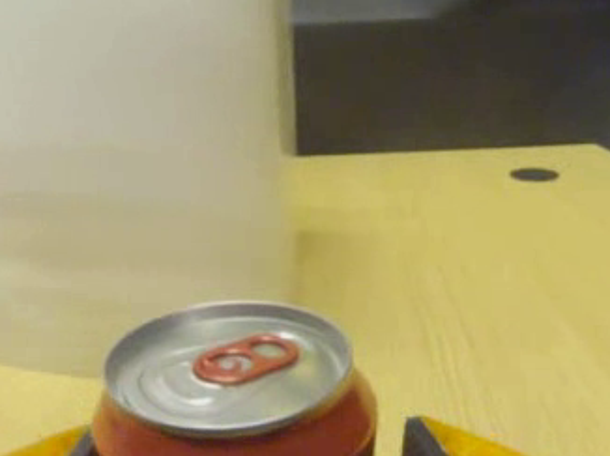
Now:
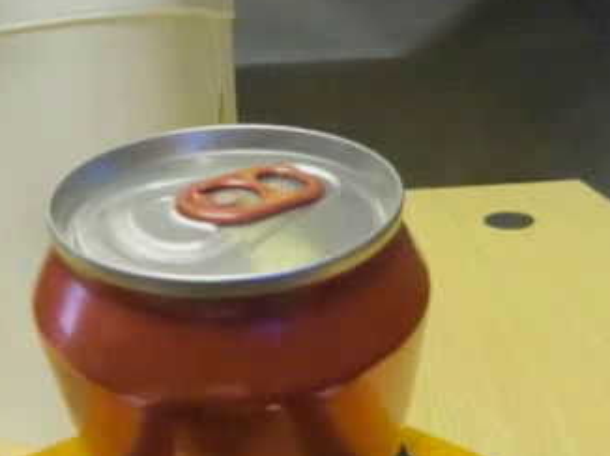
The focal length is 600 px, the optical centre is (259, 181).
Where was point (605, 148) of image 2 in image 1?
out of view
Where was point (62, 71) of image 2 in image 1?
out of view
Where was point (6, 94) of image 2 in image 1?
out of view
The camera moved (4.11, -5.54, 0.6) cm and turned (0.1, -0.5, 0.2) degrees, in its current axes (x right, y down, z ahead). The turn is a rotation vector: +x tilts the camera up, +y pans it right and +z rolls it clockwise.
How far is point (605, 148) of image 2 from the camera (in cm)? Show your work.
Match in image 1: out of view, so can't triangulate
Estimated depth ≈ 66.2 cm
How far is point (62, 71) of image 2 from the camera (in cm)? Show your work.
Match in image 1: out of view, so can't triangulate
Estimated depth ≈ 23.2 cm
